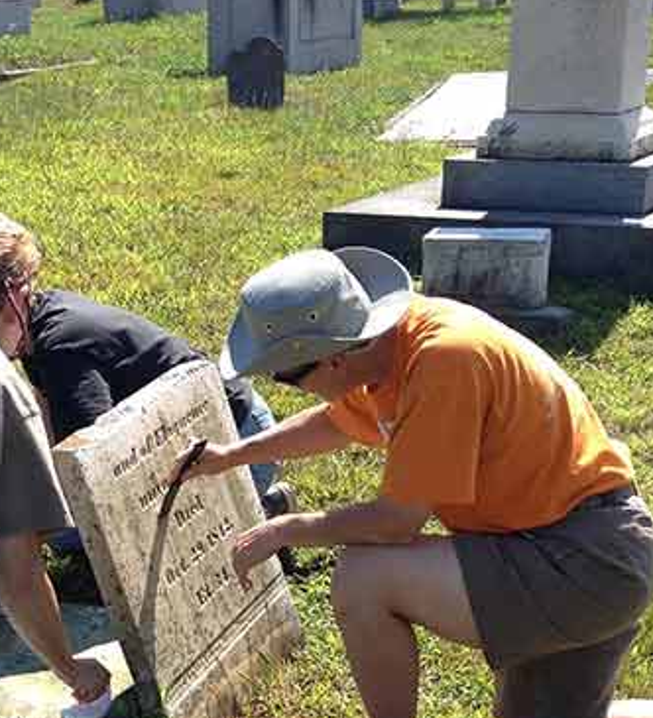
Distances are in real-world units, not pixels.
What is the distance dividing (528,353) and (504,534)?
0.36 m

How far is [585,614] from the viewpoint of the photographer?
2.72 metres

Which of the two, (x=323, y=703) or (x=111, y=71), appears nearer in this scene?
(x=323, y=703)

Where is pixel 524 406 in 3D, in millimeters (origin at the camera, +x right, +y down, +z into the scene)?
(371, 90, 2646)

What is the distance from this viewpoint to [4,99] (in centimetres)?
1276

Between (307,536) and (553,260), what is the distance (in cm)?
488

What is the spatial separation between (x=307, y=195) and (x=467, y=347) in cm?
666

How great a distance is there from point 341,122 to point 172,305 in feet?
19.1

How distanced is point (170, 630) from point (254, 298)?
3.20 ft

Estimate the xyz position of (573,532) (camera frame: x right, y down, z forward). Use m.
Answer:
(0.48, 0.34, 2.73)

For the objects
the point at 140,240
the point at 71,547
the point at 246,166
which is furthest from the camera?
the point at 246,166

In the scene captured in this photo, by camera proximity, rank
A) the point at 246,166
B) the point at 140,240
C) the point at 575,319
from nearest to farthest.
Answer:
the point at 575,319 < the point at 140,240 < the point at 246,166

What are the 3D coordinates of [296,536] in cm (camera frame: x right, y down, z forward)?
(-6, 35, 273)

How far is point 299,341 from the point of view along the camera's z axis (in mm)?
2541

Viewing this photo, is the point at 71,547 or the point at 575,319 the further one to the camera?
the point at 575,319

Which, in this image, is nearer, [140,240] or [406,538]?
[406,538]

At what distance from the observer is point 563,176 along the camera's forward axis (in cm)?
762

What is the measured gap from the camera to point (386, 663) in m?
2.76

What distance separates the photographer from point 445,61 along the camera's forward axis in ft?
54.2

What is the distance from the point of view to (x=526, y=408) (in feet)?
8.69

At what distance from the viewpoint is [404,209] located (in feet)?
25.4

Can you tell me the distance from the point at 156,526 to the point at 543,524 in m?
0.93

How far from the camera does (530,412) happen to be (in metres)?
2.65
